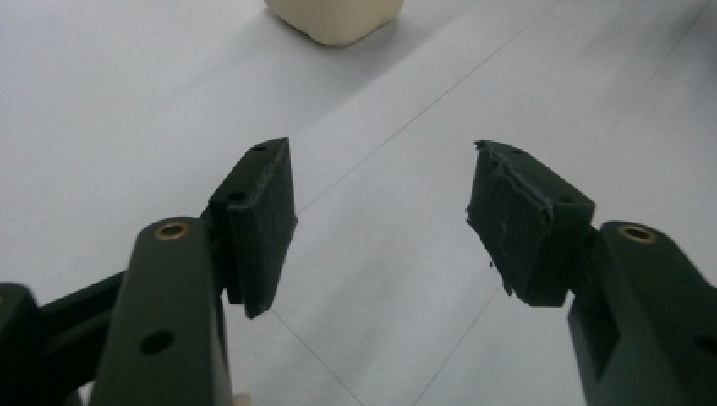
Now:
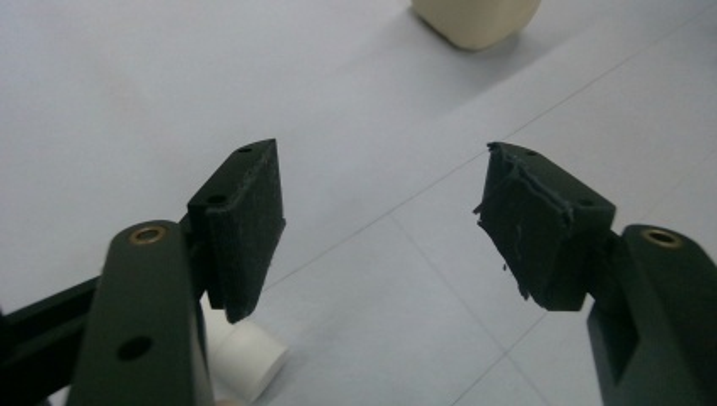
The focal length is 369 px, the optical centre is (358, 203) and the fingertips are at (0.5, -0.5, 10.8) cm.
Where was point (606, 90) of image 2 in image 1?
[499, 69]
